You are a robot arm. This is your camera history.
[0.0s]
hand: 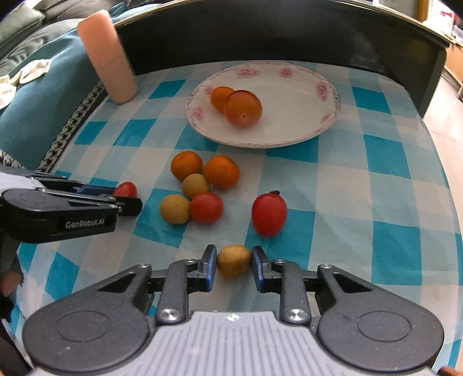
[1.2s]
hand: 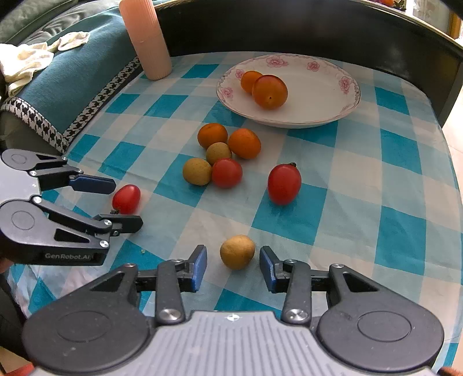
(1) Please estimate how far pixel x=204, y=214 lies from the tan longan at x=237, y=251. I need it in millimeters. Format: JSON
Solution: {"value_mm": 71}
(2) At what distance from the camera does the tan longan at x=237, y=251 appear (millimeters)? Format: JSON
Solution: {"value_mm": 138}
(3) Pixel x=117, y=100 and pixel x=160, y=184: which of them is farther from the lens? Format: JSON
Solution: {"value": "pixel x=117, y=100"}
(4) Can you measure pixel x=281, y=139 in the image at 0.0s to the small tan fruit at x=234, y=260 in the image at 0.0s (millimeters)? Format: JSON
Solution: {"value_mm": 143}
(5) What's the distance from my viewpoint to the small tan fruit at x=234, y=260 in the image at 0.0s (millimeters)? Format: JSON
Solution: {"value_mm": 136}
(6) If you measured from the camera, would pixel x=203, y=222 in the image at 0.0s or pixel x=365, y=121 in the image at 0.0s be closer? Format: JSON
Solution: {"value": "pixel x=203, y=222 in the image at 0.0s"}
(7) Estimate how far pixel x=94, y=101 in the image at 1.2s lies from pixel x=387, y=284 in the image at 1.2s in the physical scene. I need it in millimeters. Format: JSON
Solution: {"value_mm": 500}
